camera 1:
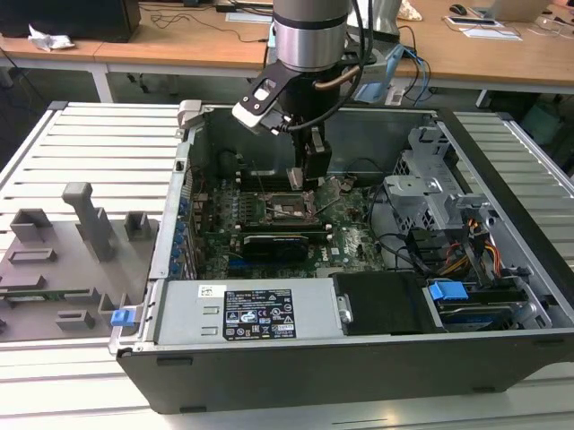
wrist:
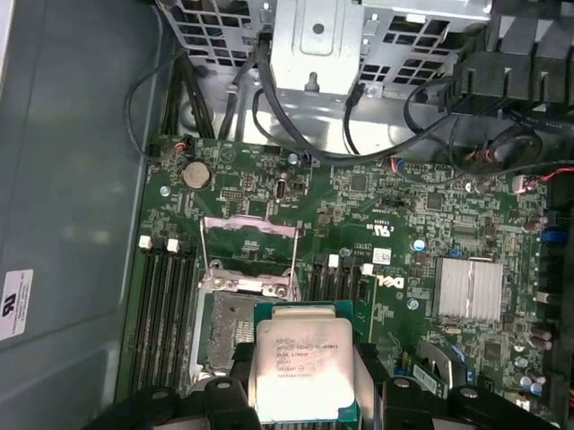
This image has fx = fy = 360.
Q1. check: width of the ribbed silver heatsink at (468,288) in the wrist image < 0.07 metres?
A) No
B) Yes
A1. B

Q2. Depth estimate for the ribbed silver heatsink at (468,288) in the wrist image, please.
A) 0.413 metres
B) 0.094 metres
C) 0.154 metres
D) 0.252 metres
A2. D

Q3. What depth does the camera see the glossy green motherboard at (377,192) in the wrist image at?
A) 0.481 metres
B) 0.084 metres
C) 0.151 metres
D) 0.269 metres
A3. D

